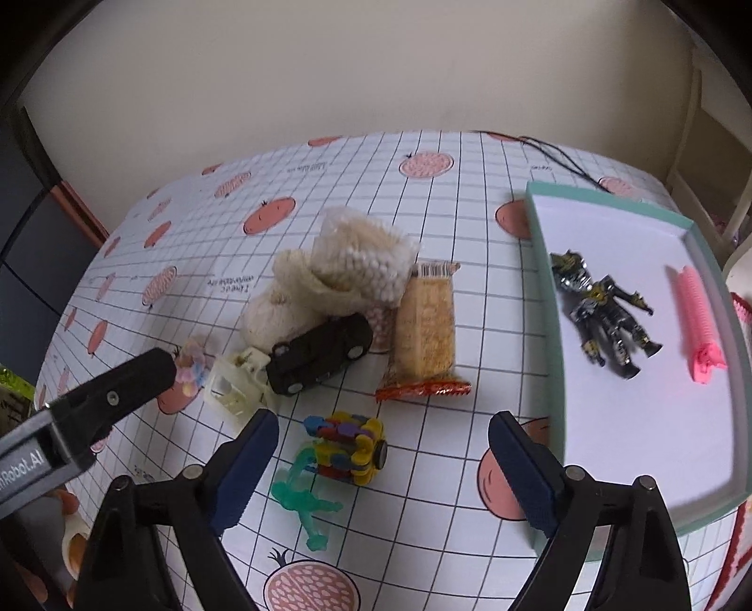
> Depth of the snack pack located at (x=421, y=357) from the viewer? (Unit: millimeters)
It's 164 mm away.
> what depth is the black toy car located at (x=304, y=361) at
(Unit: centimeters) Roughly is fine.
That's 17 cm.
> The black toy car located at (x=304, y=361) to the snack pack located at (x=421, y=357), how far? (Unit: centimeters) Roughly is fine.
Around 7 cm, point to point.
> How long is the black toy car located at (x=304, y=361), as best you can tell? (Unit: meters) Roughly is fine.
I'd say 0.07 m.
